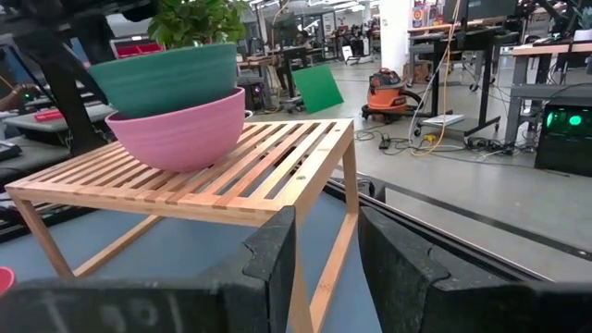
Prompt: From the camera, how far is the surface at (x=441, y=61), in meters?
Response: 2.56

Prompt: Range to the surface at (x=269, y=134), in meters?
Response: 0.44

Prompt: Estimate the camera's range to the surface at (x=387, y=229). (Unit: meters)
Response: 0.09

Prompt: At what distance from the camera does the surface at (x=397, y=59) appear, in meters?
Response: 3.55

